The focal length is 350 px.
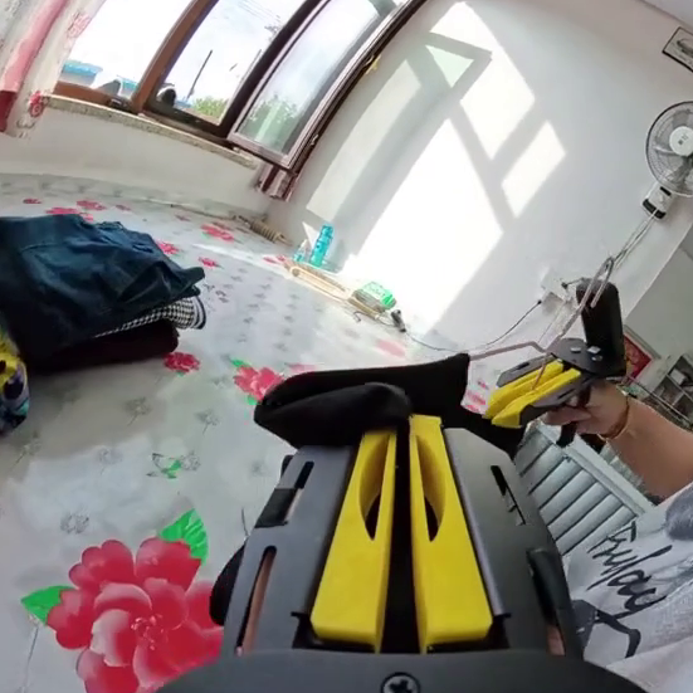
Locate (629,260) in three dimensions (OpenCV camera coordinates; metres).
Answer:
(1.362, -0.499, 1.393)

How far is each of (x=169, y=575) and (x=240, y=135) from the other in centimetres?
220.2

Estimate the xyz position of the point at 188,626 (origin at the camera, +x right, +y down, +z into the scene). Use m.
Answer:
(-0.178, 0.269, 0.271)

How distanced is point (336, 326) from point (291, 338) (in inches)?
13.22

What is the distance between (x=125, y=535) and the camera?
1.097 feet

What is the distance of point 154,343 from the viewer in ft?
2.07

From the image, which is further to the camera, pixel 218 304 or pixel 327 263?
pixel 327 263

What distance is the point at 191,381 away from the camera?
2.141 ft

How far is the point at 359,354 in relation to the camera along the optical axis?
1222 mm

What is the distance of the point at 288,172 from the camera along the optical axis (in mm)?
1786

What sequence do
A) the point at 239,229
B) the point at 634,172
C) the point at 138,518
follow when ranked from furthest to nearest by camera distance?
the point at 239,229
the point at 634,172
the point at 138,518

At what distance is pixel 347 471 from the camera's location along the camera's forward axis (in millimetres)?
92

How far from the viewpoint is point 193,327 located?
0.74m

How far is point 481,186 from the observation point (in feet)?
5.52

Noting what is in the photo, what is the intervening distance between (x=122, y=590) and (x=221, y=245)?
57.86 inches

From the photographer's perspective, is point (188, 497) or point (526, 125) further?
point (526, 125)

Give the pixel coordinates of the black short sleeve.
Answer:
[355, 405]

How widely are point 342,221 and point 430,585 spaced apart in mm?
2143
